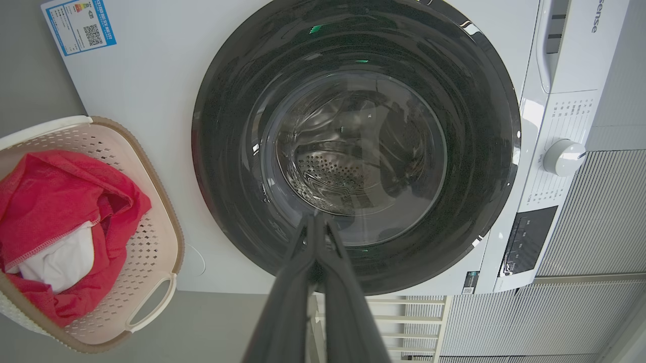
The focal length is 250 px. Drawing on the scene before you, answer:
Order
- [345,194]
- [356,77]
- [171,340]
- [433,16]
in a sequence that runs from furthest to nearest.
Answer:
1. [171,340]
2. [345,194]
3. [356,77]
4. [433,16]

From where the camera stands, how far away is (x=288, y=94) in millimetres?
343

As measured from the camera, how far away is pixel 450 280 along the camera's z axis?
1.496 ft

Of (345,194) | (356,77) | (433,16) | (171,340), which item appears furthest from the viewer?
(171,340)

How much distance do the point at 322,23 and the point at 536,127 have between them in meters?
0.307

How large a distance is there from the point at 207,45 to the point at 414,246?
42.1cm

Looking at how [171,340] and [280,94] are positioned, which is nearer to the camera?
[280,94]

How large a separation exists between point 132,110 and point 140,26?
4.83 inches

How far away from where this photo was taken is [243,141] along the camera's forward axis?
359mm

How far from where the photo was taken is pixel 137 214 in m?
0.374

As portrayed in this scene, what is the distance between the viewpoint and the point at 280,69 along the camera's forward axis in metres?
0.309

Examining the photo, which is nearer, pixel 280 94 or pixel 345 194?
pixel 280 94

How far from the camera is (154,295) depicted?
470mm

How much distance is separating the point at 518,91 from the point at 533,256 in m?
0.312

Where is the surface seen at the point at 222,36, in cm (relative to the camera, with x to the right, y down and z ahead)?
(-12.8, -17.9, 31.5)

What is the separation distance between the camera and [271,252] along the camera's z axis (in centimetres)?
41.7

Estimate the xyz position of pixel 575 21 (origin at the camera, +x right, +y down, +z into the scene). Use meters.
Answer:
(0.296, -0.180, 0.270)

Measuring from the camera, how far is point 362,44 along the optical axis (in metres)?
0.291

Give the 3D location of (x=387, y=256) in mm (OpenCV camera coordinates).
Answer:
(109, 135, 413)

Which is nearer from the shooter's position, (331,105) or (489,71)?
(489,71)

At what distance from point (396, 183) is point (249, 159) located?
238 mm

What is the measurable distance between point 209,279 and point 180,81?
40.0 centimetres

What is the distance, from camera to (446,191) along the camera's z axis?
0.366 metres
